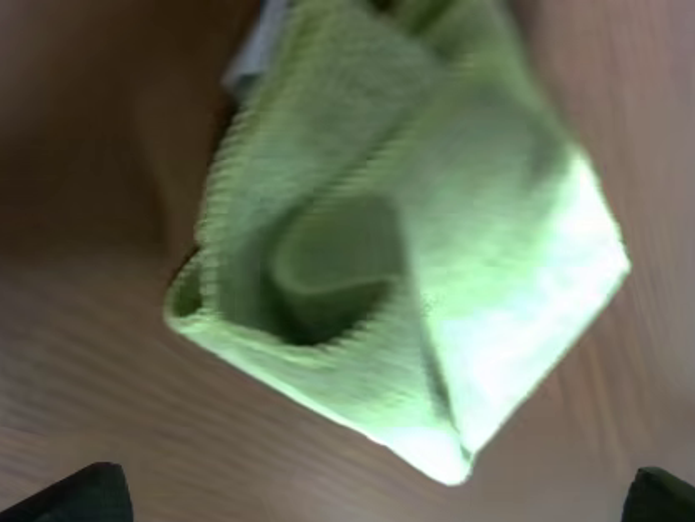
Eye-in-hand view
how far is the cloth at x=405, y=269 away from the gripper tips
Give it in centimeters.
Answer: 5.7
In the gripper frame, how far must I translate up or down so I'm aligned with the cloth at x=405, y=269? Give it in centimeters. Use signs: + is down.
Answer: -2.0
